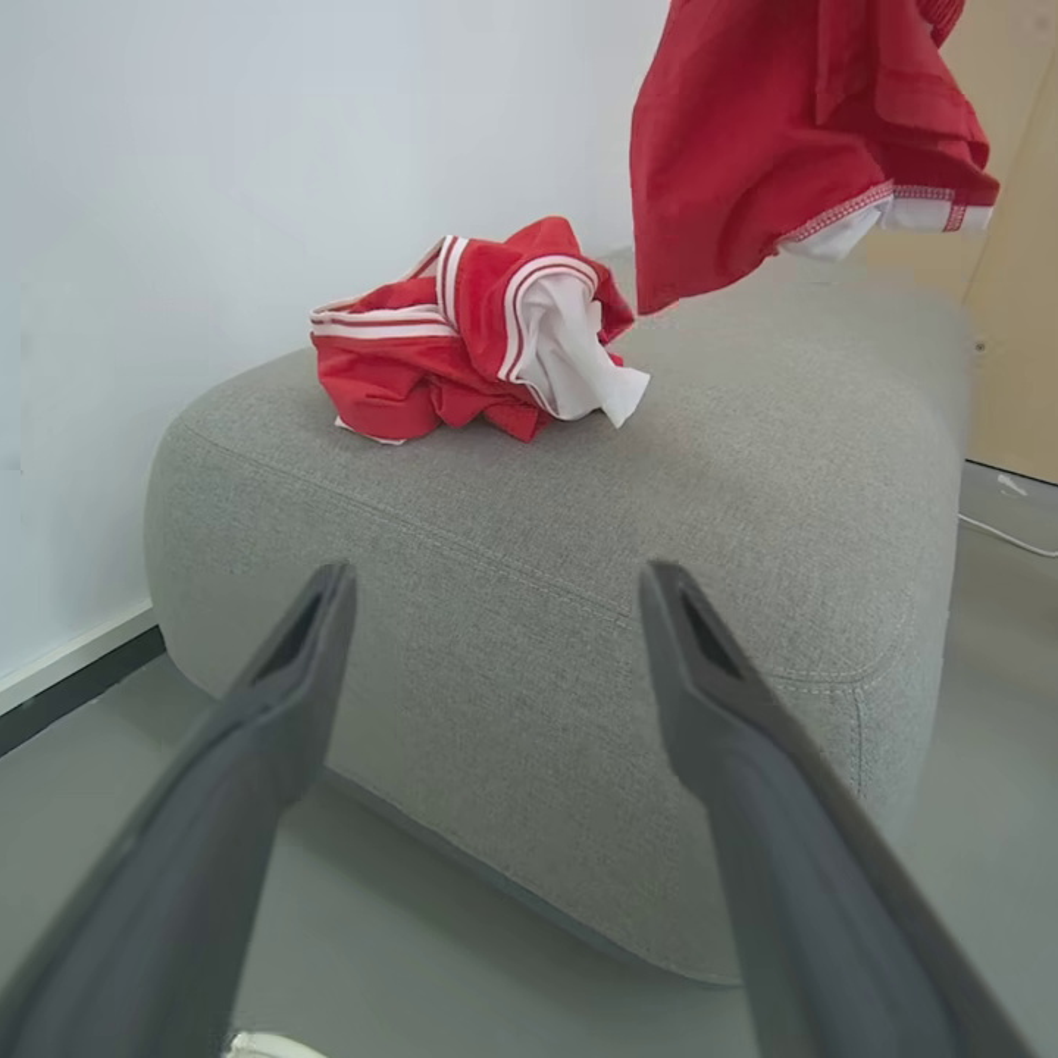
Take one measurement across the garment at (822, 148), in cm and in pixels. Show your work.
Actual size ≈ 15.4 cm
Opposite edges: (628, 158), (988, 141)
Size in the image = √((988 − 628)² + (158 − 141)²) = 360 px
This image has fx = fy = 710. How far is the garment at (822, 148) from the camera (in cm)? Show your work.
Distance = focal length × actual size ÷ size in the image = 710 × 15.4 ÷ 360 = 30.4 cm
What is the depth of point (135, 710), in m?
0.680
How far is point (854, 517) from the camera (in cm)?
44.1
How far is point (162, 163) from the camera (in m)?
0.569
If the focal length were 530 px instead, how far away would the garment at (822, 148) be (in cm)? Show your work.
Distance = focal length × actual size ÷ size in the image = 530 × 15.4 ÷ 360 = 22.7 cm
